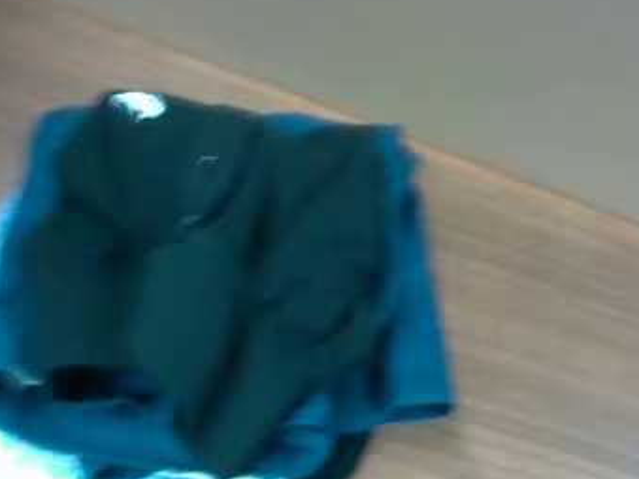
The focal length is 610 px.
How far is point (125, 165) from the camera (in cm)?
33.6
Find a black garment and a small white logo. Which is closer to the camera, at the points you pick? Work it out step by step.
Black garment: pixel (200, 261), depth ≈ 29.2 cm
Small white logo: pixel (142, 104), depth ≈ 35.3 cm
Compare the depths: 29.2 < 35.3
Closer to the camera: black garment
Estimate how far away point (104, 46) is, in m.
0.525
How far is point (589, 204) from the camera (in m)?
0.554
